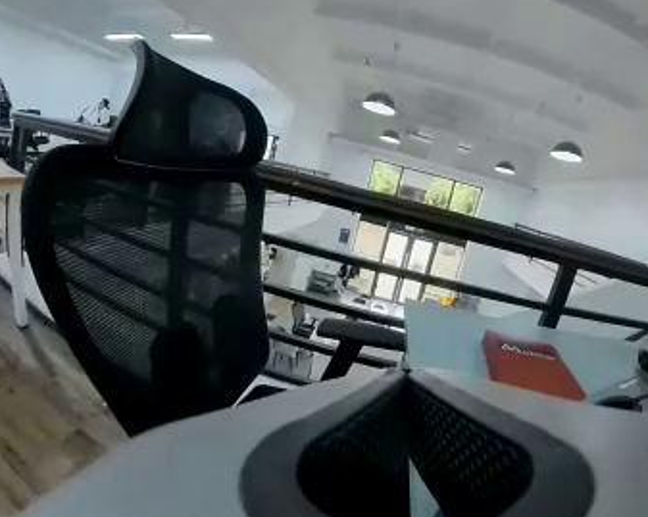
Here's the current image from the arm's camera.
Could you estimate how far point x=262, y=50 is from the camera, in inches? 132.8
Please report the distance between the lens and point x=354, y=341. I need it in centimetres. 73.0
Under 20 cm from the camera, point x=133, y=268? nope
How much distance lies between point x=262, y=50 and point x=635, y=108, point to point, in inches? 229.1
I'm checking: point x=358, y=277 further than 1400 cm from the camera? nope
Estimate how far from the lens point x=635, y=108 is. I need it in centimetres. 254.6
